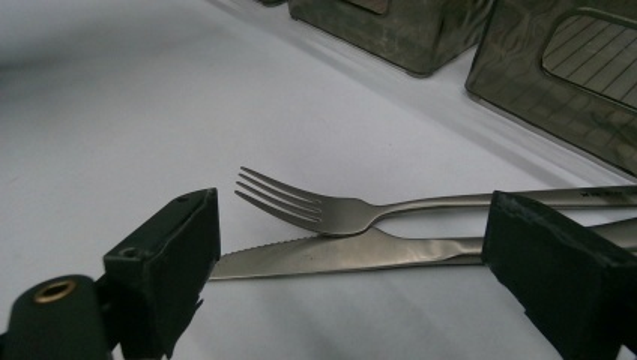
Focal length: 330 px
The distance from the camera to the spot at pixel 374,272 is 135 millimetres.
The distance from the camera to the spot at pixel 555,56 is 221 millimetres.
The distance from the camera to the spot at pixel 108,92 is 237 millimetres.
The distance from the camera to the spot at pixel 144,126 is 208 millimetres.
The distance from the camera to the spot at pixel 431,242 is 140 millimetres.
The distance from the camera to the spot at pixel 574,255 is 62 millimetres.
